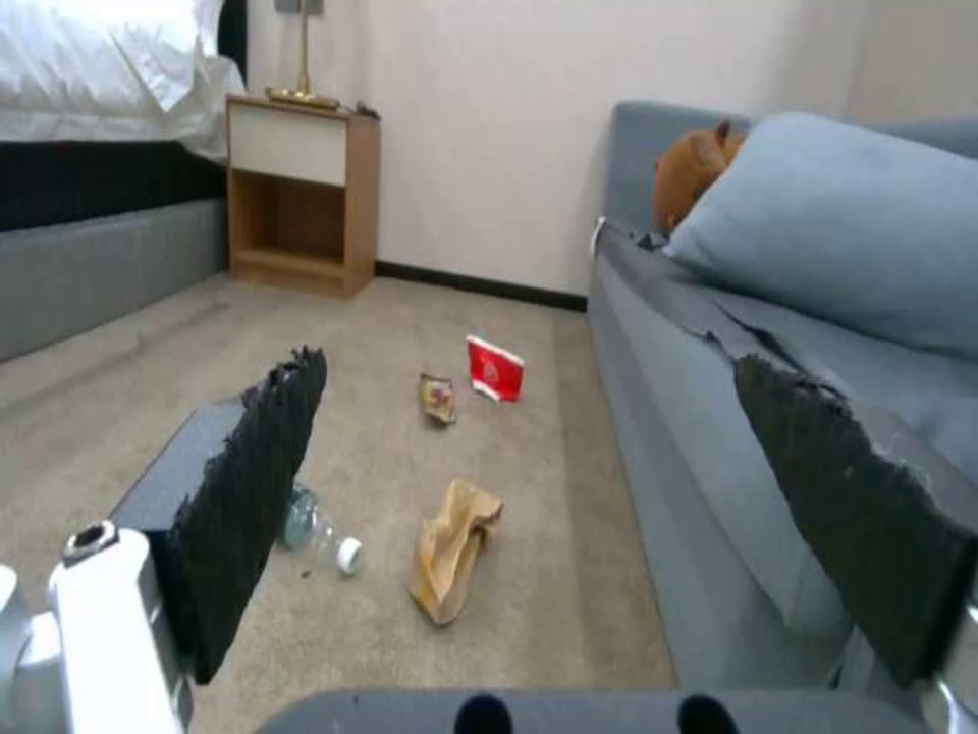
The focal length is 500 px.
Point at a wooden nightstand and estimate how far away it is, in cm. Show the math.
Location: (304, 164)
Edge pixels: (228, 193), (376, 199)
Apparent size = √((376 − 228)² + (199 − 193)²) = 148 px
Actual size ≈ 47.9 cm
Depth = focal length × actual size / apparent size = 500 × 47.9 / 148 = 161.8 cm
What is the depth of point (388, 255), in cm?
192.0
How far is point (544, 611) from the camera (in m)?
0.662
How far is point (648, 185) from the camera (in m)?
1.641
